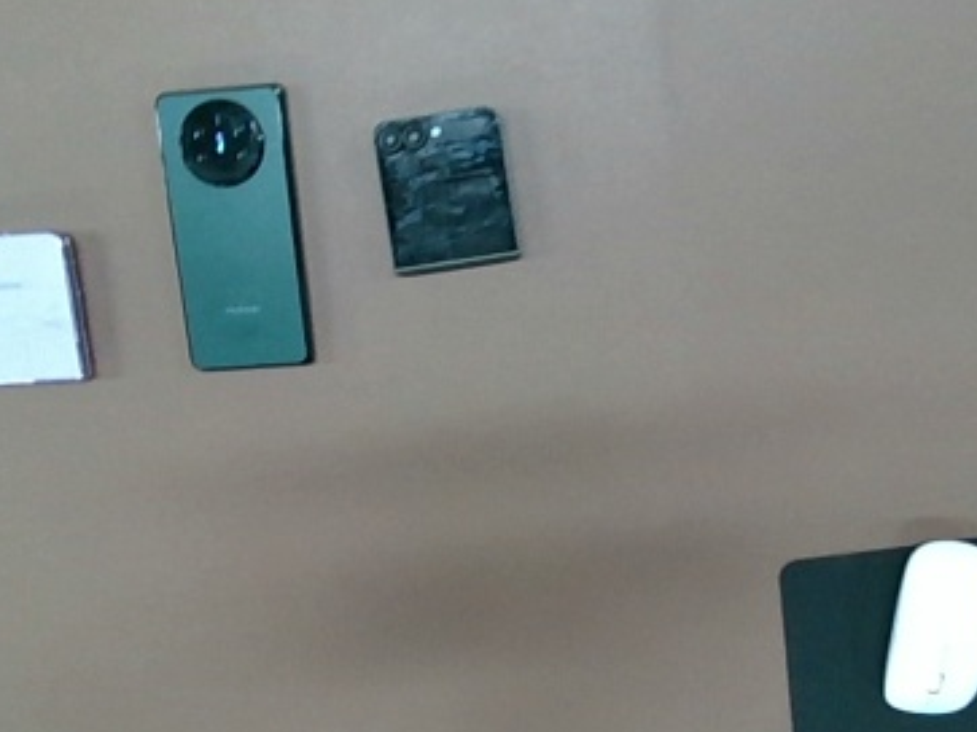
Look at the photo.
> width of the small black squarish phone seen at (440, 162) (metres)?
Approx. 0.069m
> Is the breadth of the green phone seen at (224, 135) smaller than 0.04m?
No
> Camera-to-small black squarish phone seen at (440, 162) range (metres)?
Approx. 0.578m
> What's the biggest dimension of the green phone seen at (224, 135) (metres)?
Approx. 0.155m
